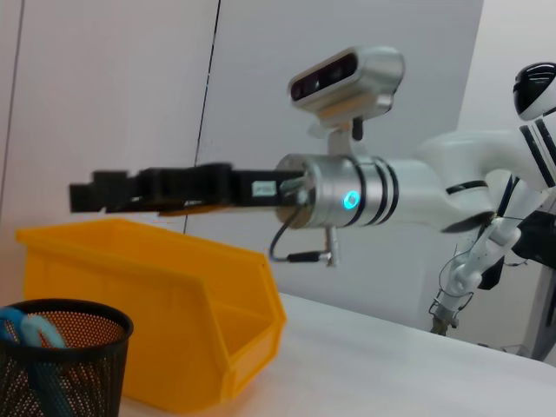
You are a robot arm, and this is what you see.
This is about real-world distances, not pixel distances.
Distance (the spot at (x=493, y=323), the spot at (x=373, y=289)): 207.4 cm
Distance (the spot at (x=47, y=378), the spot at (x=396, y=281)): 61.1 cm
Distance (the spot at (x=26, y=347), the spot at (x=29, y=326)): 4.9 cm
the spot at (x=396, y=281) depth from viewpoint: 81.7 cm
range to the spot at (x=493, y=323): 263.0 cm
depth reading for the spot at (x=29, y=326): 33.2 cm
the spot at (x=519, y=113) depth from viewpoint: 196.3 cm
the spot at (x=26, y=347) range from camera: 28.7 cm
